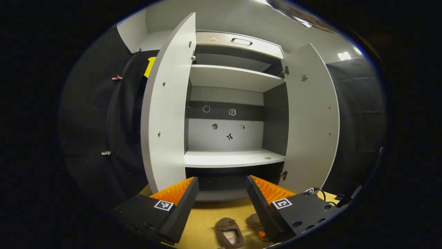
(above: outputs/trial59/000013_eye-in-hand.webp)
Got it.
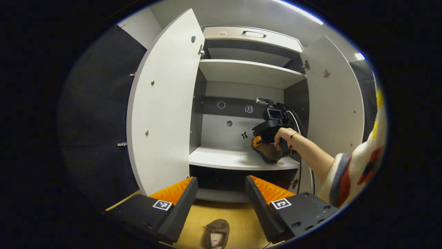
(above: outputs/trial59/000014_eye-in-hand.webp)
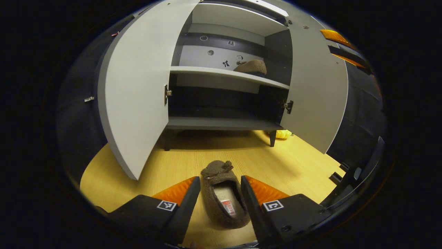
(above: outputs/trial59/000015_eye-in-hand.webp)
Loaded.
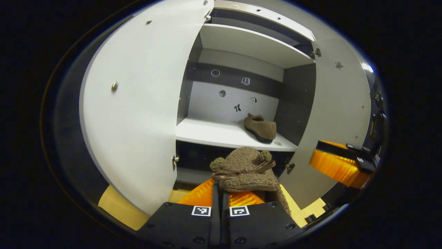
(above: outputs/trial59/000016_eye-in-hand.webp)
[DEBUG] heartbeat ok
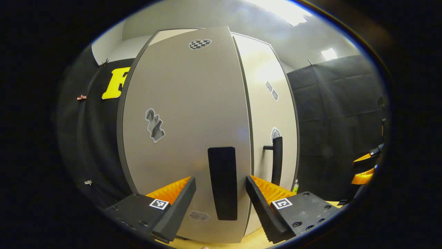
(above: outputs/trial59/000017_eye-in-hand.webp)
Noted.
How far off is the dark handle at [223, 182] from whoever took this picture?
Approximately 13.3 cm.
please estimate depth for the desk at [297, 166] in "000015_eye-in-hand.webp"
Approximately 35.7 cm.
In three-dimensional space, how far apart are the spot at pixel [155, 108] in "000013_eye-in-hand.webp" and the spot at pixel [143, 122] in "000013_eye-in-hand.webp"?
Approximately 3.5 cm.
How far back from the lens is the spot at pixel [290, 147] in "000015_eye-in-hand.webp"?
Approximately 49.5 cm.
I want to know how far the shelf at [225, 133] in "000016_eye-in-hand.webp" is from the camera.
Approximately 43.3 cm.
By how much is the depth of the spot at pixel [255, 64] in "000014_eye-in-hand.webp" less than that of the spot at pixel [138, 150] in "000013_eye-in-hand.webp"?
36.5 cm.
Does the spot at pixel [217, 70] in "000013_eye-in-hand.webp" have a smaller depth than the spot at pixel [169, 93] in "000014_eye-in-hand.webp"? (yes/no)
No.
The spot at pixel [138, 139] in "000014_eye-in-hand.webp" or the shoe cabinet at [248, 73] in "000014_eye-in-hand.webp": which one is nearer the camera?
The spot at pixel [138, 139] in "000014_eye-in-hand.webp".
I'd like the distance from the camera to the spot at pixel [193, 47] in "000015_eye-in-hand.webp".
Approximately 44.4 cm.
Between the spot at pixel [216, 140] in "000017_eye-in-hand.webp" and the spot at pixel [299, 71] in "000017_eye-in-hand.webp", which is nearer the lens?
The spot at pixel [216, 140] in "000017_eye-in-hand.webp".
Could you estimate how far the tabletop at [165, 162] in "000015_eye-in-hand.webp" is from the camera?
Approximately 31.9 cm.
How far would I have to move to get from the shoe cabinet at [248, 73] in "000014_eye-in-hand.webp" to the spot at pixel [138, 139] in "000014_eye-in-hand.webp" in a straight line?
Approximately 51.5 cm.
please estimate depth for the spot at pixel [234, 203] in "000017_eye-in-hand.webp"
Approximately 12.6 cm.
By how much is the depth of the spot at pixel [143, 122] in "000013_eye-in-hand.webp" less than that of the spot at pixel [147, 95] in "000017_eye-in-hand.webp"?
2.4 cm.
